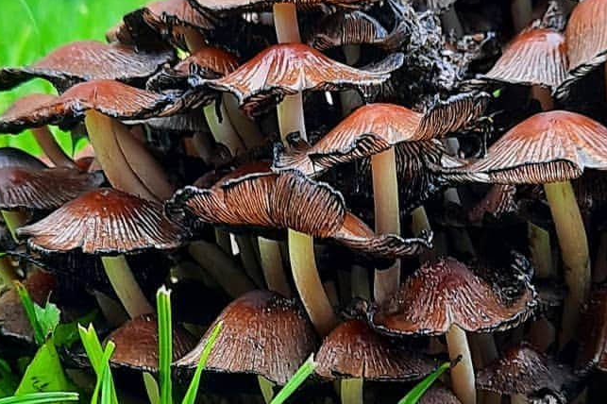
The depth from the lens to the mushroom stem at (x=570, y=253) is 0.31 m.
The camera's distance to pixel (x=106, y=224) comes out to 0.30 m.
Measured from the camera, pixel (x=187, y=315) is 0.32 m away.
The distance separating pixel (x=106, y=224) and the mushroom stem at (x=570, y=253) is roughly 0.11 m.
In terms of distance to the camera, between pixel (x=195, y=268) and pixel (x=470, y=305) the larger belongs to pixel (x=195, y=268).
